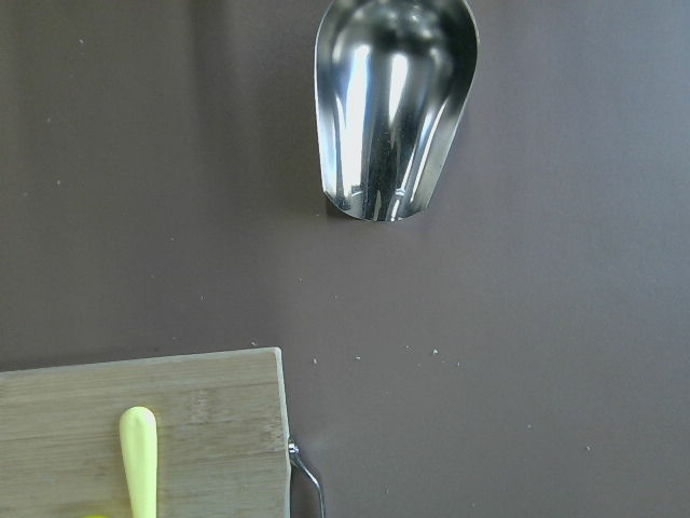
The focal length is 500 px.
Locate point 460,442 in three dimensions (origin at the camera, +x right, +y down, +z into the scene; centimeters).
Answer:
(7.6, 12.4, 33.3)

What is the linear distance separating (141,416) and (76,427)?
0.047 meters

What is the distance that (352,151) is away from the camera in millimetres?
313

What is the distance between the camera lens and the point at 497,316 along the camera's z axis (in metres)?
0.333

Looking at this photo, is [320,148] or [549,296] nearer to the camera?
[320,148]

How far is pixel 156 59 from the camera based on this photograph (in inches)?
13.16

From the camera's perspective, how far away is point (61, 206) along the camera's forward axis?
335 mm

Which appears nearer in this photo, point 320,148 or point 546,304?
point 320,148

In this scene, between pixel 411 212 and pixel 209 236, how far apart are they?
135 mm

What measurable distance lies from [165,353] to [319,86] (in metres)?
0.200

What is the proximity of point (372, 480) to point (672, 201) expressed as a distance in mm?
273

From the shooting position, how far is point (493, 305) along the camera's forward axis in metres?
0.333

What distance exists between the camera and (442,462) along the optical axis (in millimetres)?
333

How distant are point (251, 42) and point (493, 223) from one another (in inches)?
7.95

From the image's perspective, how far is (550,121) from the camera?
13.08 inches

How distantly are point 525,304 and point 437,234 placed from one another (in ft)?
0.247

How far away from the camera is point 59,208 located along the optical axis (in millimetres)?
335

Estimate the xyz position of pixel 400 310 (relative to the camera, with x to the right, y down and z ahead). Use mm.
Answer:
(36, 35, 333)

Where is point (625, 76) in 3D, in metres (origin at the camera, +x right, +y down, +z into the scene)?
(0.187, -0.121, 0.332)

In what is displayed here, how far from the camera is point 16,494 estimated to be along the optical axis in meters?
0.318
